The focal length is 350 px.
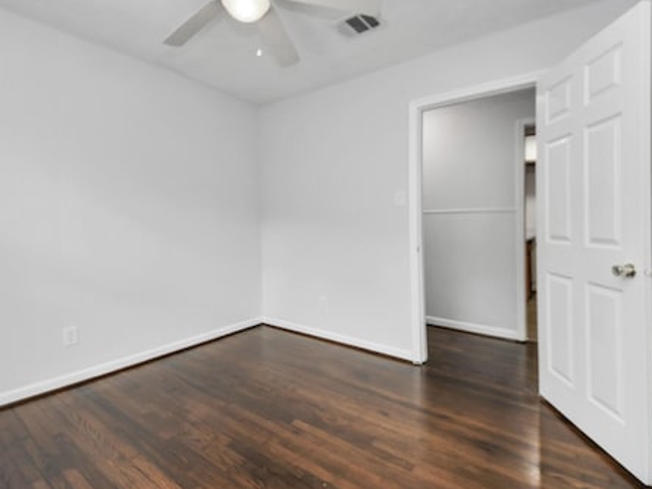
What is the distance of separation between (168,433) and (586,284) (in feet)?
7.83

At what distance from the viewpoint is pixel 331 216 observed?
3.45 metres

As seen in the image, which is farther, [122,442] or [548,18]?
[548,18]

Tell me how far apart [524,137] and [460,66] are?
1238 millimetres

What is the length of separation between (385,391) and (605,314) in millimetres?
1330

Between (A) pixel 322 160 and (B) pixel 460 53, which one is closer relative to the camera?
(B) pixel 460 53

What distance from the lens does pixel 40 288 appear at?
226 centimetres

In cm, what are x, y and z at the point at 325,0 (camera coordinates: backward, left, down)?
(-157, 1, -112)

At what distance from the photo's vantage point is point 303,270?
368 cm

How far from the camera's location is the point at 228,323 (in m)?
3.63

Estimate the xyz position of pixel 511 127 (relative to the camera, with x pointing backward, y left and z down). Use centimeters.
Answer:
(-348, -179, -115)

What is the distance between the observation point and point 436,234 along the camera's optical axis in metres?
4.03

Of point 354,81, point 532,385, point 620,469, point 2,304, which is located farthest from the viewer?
point 354,81

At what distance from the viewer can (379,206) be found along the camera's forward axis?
3126mm

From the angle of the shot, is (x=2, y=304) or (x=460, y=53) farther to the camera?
(x=460, y=53)

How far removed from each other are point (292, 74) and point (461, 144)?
1947 millimetres

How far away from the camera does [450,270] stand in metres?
3.92

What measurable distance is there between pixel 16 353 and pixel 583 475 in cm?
324

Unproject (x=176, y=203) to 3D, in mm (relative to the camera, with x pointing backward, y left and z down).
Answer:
(-3095, 1387, -383)

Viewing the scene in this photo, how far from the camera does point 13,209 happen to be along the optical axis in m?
2.13

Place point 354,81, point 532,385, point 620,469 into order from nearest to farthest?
point 620,469 → point 532,385 → point 354,81

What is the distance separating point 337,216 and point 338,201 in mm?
144

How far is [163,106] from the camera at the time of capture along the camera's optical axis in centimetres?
295
